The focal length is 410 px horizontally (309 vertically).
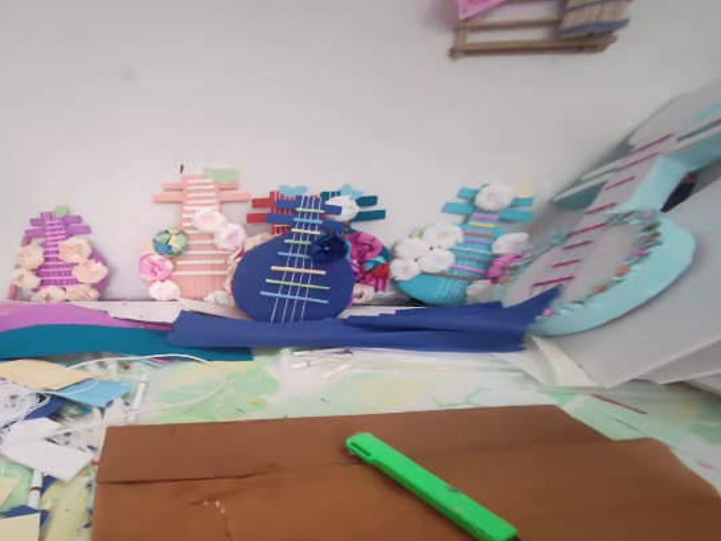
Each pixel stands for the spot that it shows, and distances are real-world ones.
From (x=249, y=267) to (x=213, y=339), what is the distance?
7.61 inches

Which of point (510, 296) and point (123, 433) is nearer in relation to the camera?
point (123, 433)

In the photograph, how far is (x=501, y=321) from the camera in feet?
2.50

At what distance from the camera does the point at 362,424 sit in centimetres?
45.7

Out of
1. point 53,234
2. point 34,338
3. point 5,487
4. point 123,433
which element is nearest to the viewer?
point 5,487

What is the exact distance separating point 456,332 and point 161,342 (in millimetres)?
453

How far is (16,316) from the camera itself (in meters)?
0.62

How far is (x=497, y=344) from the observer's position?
704 millimetres

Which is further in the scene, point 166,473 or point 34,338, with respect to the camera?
point 34,338

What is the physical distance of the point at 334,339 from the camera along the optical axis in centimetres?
67.7

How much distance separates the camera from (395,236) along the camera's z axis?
954 mm

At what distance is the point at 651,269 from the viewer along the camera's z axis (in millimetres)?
668

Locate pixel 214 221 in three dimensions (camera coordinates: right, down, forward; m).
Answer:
(-0.269, -0.133, 0.801)

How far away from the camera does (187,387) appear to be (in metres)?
0.49

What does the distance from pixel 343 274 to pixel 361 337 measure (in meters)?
0.17

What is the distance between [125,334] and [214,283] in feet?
0.84

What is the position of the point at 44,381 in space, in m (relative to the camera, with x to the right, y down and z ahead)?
(-0.379, 0.175, 0.408)

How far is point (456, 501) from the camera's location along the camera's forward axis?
0.34m

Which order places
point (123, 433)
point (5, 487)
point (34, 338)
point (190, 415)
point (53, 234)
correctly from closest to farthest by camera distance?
point (5, 487), point (123, 433), point (190, 415), point (34, 338), point (53, 234)

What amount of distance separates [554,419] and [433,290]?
18.08 inches

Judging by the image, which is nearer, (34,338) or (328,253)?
(34,338)

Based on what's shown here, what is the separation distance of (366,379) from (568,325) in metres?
0.29

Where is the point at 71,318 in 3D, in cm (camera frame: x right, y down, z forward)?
(-48.7, 9.7, 61.4)
